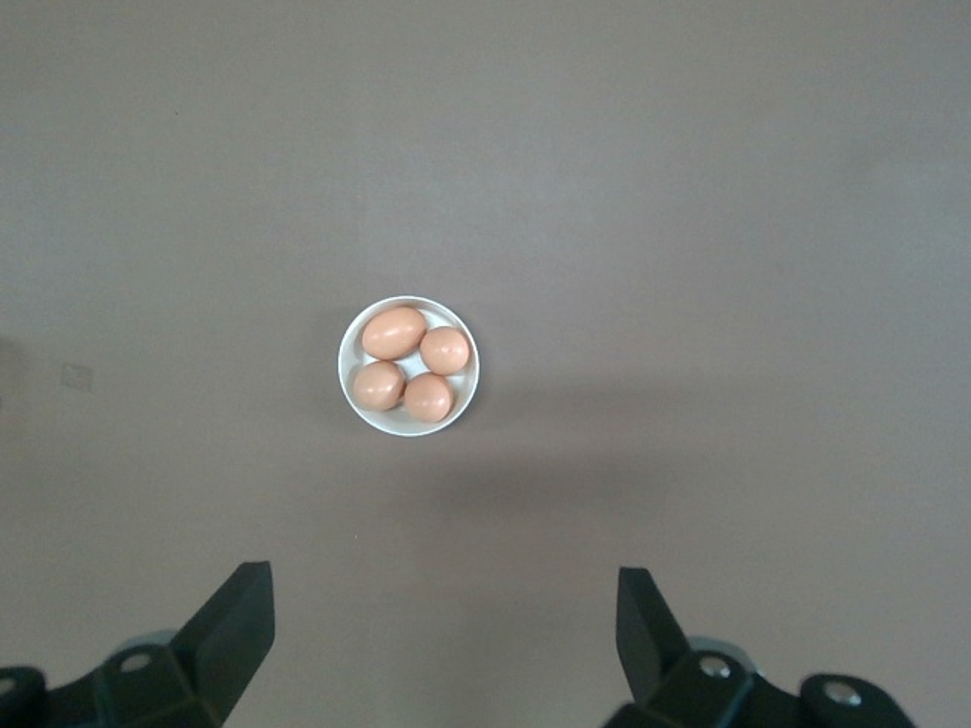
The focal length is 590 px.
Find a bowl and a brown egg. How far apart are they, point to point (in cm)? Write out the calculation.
Bowl: at (392, 420), depth ≈ 51.2 cm
Brown egg: at (392, 334), depth ≈ 50.1 cm
Offset in the image plane ≈ 7.5 cm
Depth offset = 51.2 - 50.1 = 1.1 cm
Distance = √(offset in the image plane² + depth offset²) = √(7.5² + 1.1²) = 7.6 cm
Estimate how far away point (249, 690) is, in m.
0.590
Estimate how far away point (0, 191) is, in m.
0.529
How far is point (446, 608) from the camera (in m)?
0.574
